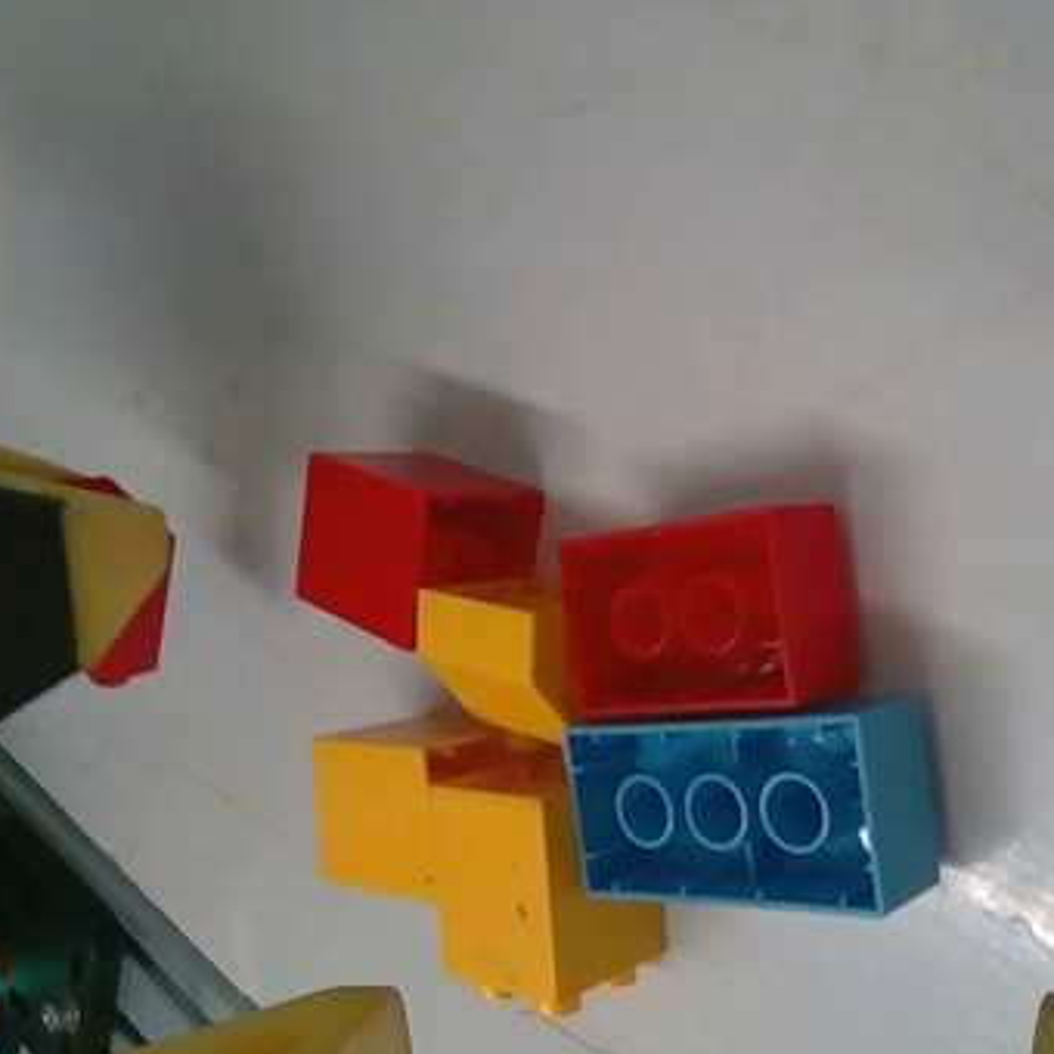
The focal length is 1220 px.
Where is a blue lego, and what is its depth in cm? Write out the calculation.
Location: (810, 807)
Endpoints: (746, 721), (762, 903)
Size in pixels = √((762 − 746)² + (903 − 721)²) = 183 px
Physical size ≈ 3.0 cm
Depth = focal length × physical size / size in pixels = 1220 × 3.0 / 183 = 20.0 cm
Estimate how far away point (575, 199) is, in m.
0.24
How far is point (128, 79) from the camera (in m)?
0.34
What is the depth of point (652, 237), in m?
0.23
